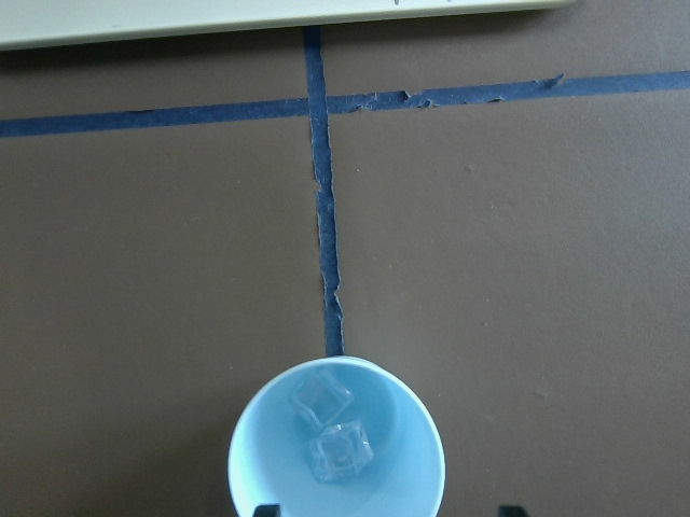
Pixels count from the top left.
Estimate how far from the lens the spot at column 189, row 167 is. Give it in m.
Maybe 0.267 meters.
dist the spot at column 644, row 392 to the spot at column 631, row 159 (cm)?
I get 12.4 centimeters.
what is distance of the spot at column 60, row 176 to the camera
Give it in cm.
Depth: 26.6 centimeters.
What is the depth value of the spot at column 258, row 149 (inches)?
That's 10.6 inches.
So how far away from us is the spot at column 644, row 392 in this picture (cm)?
Somewhere near 26.1 centimeters.
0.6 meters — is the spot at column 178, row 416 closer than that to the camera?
Yes
